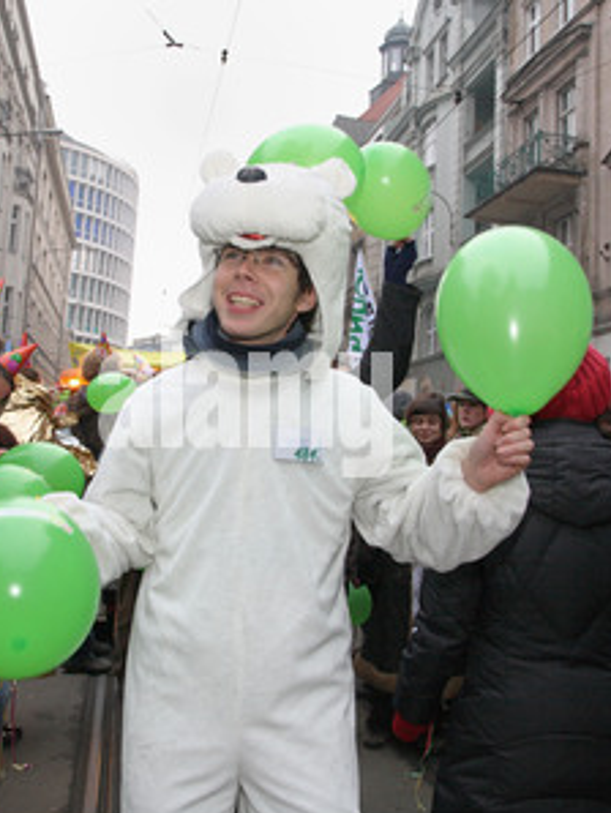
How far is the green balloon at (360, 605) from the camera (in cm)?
377.9
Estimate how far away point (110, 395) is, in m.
5.28
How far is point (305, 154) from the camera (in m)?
2.56
